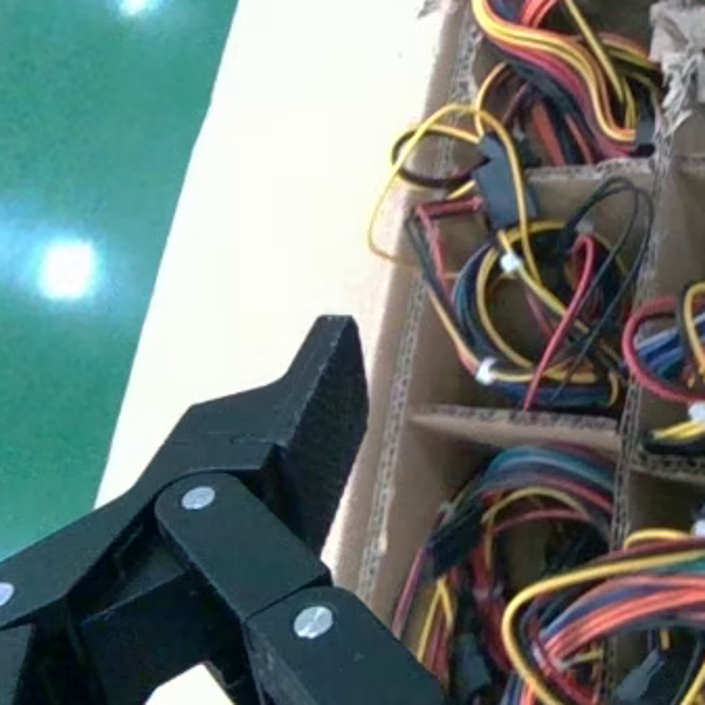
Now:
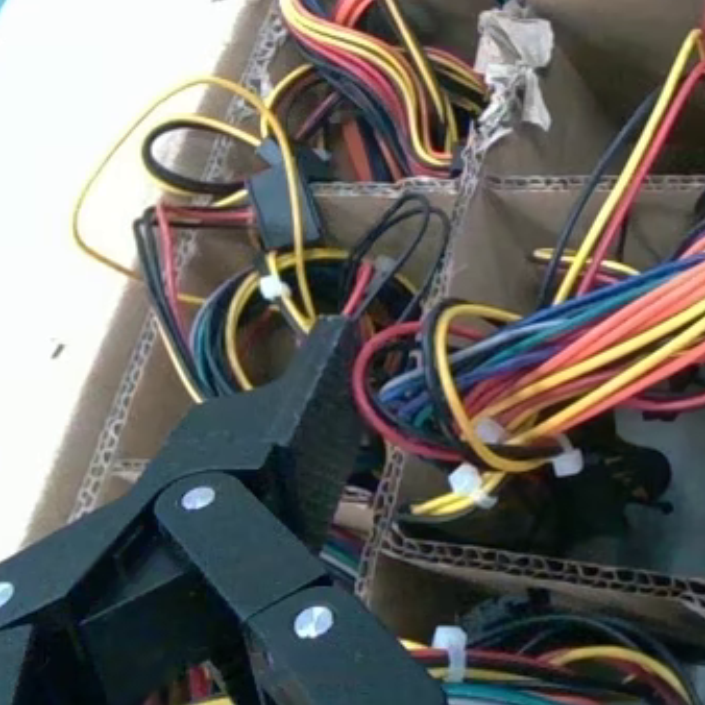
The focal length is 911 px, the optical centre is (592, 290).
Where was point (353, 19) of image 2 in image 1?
[538, 20]
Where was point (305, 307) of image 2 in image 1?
[532, 271]
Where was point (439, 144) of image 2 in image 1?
[620, 121]
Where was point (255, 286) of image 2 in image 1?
[494, 260]
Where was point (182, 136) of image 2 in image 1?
[415, 143]
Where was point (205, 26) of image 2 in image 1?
[415, 44]
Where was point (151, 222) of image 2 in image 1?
[415, 222]
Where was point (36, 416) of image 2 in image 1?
hidden
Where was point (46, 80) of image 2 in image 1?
[285, 94]
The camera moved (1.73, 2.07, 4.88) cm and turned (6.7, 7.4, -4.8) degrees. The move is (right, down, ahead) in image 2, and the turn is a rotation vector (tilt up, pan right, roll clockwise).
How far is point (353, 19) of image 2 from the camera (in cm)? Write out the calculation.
In image 1: (538, 20)
Lens distortion: small
Corrected for the turn = (538, 20) rotated by (-6.7, -7.4, 4.8) degrees = (440, 121)
Disparity in y = 121 - 19 = 102 px
Pixels from centre = 121 - 290 = -169 px
Depth = (focal length · move down - pixels from centre · move ahead) / disparity = (911 · 2.07 - (-169) · 4.88) / 102 = (1885.77 - (-824.72)) / 102 = 2710.49 / 102 = 26.6 cm
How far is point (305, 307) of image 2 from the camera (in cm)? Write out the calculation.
In image 1: (532, 271)
Lens distortion: small
Corrected for the turn = (532, 271) rotated by (-6.7, -7.4, 4.8) degrees = (409, 368)
Disparity in x = 409 - 305 = 104 px
Pixels from centre = 409 - 592 = -183 px
Depth = (focal length · move right - pixels from centre · move ahead) / disparity = (911 · 1.73 - (-183) · 4.88) / 104 = (1576.03 - (-893.04)) / 104 = 2469.07 / 104 = 23.7 cm
